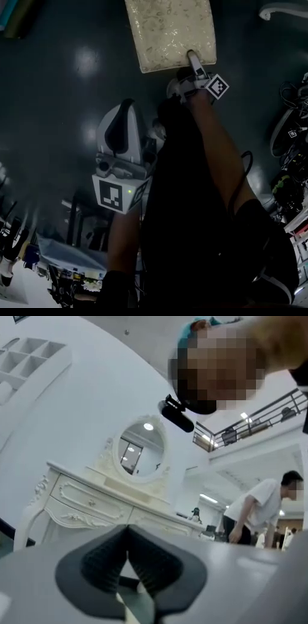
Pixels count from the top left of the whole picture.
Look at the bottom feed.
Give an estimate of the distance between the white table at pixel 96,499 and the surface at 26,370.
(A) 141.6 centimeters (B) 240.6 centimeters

(A) 141.6 centimeters

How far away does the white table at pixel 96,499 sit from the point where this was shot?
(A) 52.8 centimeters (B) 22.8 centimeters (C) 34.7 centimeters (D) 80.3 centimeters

(A) 52.8 centimeters

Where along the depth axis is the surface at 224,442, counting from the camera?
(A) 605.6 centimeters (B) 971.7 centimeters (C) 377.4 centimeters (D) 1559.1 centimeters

(C) 377.4 centimeters

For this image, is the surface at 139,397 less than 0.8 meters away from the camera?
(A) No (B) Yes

(A) No

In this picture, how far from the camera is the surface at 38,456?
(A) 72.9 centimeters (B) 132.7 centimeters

(A) 72.9 centimeters

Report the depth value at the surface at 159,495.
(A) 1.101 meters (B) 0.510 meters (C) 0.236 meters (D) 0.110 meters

(A) 1.101 meters

